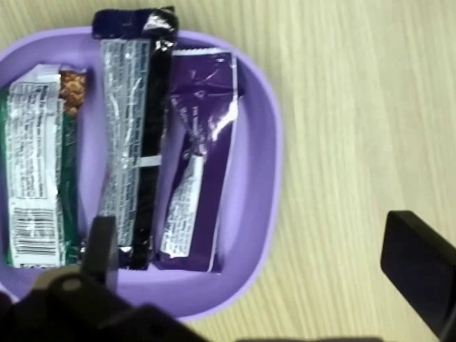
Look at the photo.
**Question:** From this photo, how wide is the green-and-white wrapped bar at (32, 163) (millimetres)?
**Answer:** 42 mm

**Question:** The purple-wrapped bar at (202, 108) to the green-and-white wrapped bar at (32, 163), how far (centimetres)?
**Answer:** 10.4 cm

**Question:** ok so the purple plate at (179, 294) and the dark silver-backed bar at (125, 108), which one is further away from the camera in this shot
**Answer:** the purple plate

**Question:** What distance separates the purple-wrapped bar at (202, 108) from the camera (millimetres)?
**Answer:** 272 mm

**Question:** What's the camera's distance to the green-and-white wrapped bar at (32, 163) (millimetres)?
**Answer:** 288 mm

